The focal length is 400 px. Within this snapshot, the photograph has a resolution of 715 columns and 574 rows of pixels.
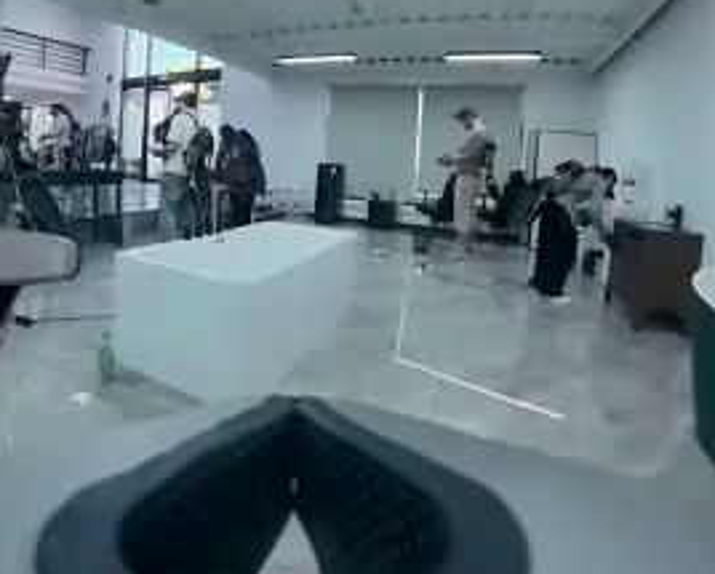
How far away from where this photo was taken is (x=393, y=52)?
4576 mm

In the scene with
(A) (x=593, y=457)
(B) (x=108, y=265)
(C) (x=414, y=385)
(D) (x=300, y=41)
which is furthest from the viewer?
(D) (x=300, y=41)

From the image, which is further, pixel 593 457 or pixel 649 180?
pixel 649 180

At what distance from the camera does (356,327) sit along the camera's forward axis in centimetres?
268.5

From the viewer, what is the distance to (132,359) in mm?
1777

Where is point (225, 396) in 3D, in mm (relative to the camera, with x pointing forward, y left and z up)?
(1629, 536, -470)

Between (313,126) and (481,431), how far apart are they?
4107mm

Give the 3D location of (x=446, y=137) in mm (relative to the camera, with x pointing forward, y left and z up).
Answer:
(5024, -1215, 1915)

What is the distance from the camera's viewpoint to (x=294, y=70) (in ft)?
14.749

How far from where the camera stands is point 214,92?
4.304m

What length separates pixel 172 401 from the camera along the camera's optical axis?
1631 mm

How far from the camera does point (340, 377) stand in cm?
203.7

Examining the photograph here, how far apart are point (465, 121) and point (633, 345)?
3.178m

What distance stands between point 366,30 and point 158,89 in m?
2.768

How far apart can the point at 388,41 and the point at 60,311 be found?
15.244 feet

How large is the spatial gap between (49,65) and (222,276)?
15.567 feet

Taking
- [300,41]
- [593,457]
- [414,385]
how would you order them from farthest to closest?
[300,41] > [414,385] > [593,457]

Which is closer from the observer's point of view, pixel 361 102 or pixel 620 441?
pixel 620 441

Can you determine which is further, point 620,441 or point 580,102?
point 580,102

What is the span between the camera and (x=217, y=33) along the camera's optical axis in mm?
4185

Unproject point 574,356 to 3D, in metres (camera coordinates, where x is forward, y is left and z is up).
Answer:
(2.449, -1.347, -0.461)

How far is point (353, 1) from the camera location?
12.268 ft

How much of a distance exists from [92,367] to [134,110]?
3.899 meters
